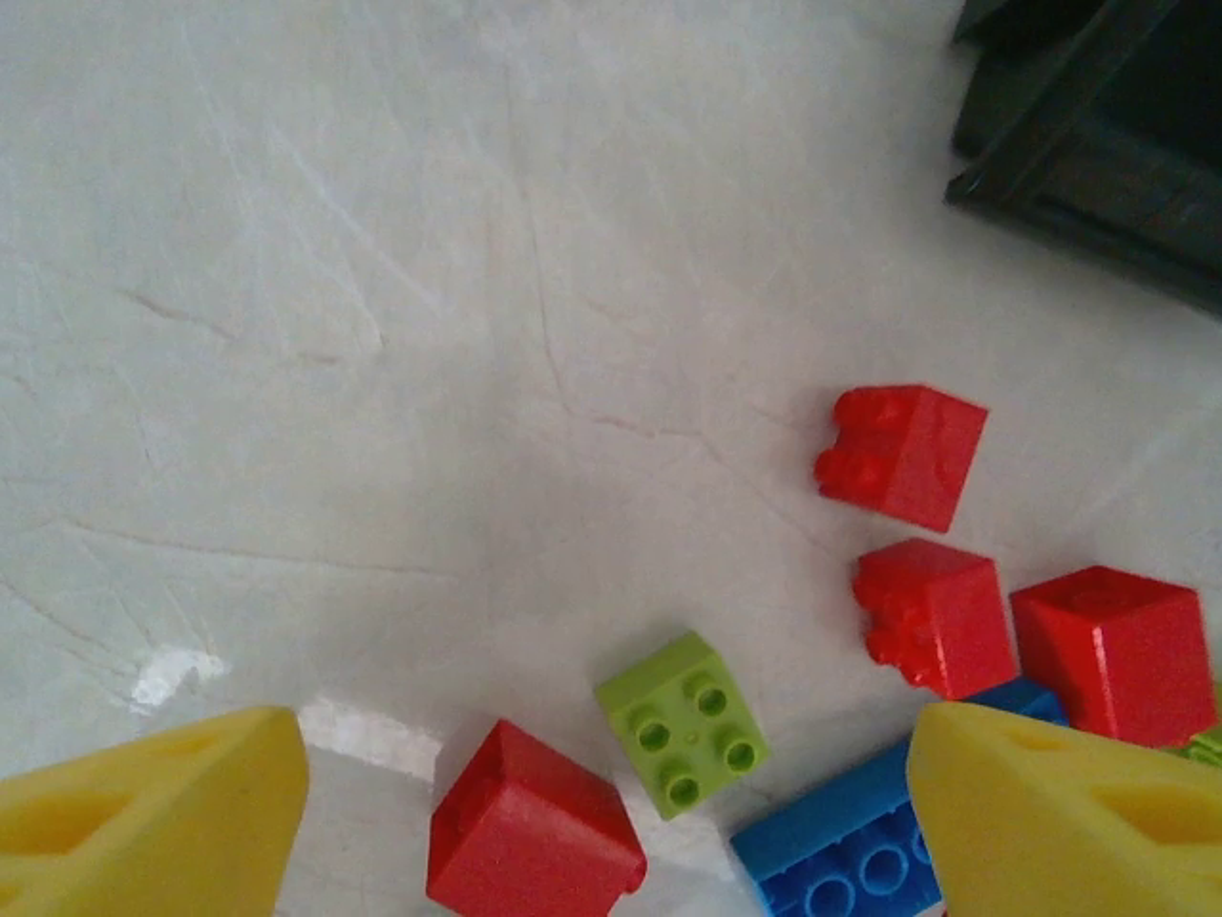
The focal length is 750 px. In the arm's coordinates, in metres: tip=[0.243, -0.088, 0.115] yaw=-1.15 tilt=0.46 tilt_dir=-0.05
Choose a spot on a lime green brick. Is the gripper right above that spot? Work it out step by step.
Lime green brick: pixel (684, 721)
Where the gripper would land: (516, 583)
Offset right in the picture ≈ 0.038 m
Offset up in the picture ≈ -0.031 m
Picture right, in the arm's axes = (cos(yaw), sin(yaw)) = (cos(-1.15), sin(-1.15)) = (0.408, -0.913)
Picture up, in the arm's axes = (-sin(yaw), cos(yaw)) = (0.913, 0.408)
Move = offset right × picture right + offset up × picture up = 0.038 × (0.408, -0.913) + (-0.031) × (0.913, 0.408) = (-0.013, -0.047) m
Target = tip + move = (0.243, -0.088) + (-0.013, -0.047) = (0.230, -0.135) m
Distance to move = √((-0.013)² + (-0.047)²) = 0.049 m
Lined up (within 0.02 m)? 0.049 ≥ 0.02, so no
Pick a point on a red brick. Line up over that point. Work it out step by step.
Red brick: pixel (535, 833)
Where the gripper would land: (516, 583)
Offset right in the picture ≈ 0.000 m
Offset up in the picture ≈ -0.049 m
Picture right, in the arm's axes = (cos(yaw), sin(yaw)) = (cos(-1.15), sin(-1.15)) = (0.408, -0.913)
Picture up, in the arm's axes = (-sin(yaw), cos(yaw)) = (0.913, 0.408)
Move = offset right × picture right + offset up × picture up = 0.000 × (0.408, -0.913) + (-0.049) × (0.913, 0.408) = (-0.045, -0.020) m
Target = tip + move = (0.243, -0.088) + (-0.045, -0.020) = (0.198, -0.108) m
Distance to move = √((-0.045)² + (-0.020)²) = 0.049 m
Lined up before the move (within 0.02 m)? 0.049 ≥ 0.02, so no
